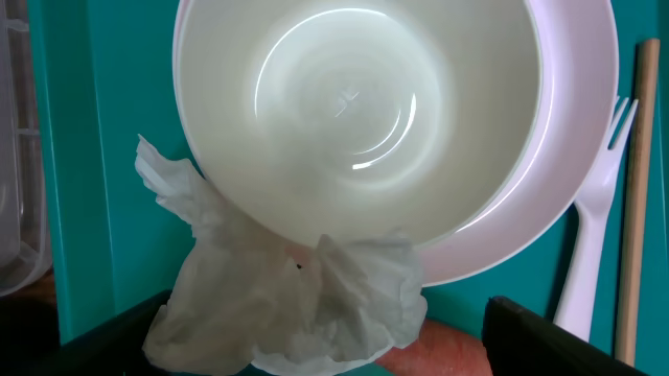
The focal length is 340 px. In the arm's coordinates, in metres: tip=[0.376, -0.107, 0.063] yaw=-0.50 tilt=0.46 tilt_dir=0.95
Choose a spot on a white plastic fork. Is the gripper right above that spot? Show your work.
White plastic fork: at (593, 202)
Going straight down, the gripper lands at: (331, 309)
Offset right in the picture ≈ 0.127 m
Offset up in the picture ≈ 0.030 m
Picture right, in the arm's axes = (cos(yaw), sin(yaw)) = (cos(-0.50), sin(-0.50)) = (0.878, -0.479)
Picture up, in the arm's axes = (-sin(yaw), cos(yaw)) = (0.479, 0.878)
Move = offset right · picture right + offset up · picture up = 0.127 · (0.878, -0.479) + 0.030 · (0.479, 0.878) = (0.126, -0.034) m
Goal = tip + move = (0.376, -0.107) + (0.126, -0.034) = (0.502, -0.141) m
Length of the move = √(0.126² + (-0.034)²) = 0.131 m
Lined up (within 0.02 m)? 0.131 ≥ 0.02, so no
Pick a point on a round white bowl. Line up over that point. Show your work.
Round white bowl: at (359, 102)
Going straight down, the gripper lands at: (331, 309)
Offset right in the picture ≈ 0.014 m
Offset up in the picture ≈ 0.074 m
Picture right, in the arm's axes = (cos(yaw), sin(yaw)) = (cos(-0.50), sin(-0.50)) = (0.878, -0.479)
Picture up, in the arm's axes = (-sin(yaw), cos(yaw)) = (0.479, 0.878)
Move = offset right · picture right + offset up · picture up = 0.014 · (0.878, -0.479) + 0.074 · (0.479, 0.878) = (0.048, 0.058) m
Goal = tip + move = (0.376, -0.107) + (0.048, 0.058) = (0.424, -0.049) m
Length of the move = √(0.048² + 0.058²) = 0.075 m
Already lined up (within 0.02 m)? 0.075 ≥ 0.02, so no
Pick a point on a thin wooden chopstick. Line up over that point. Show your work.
Thin wooden chopstick: at (649, 53)
Going straight down, the gripper lands at: (331, 309)
Offset right in the picture ≈ 0.154 m
Offset up in the picture ≈ 0.101 m
Picture right, in the arm's axes = (cos(yaw), sin(yaw)) = (cos(-0.50), sin(-0.50)) = (0.878, -0.479)
Picture up, in the arm's axes = (-sin(yaw), cos(yaw)) = (0.479, 0.878)
Move = offset right · picture right + offset up · picture up = 0.154 · (0.878, -0.479) + 0.101 · (0.479, 0.878) = (0.184, 0.015) m
Goal = tip + move = (0.376, -0.107) + (0.184, 0.015) = (0.560, -0.092) m
Length of the move = √(0.184² + 0.015²) = 0.185 m
Already lined up (within 0.02 m)? 0.185 ≥ 0.02, so no
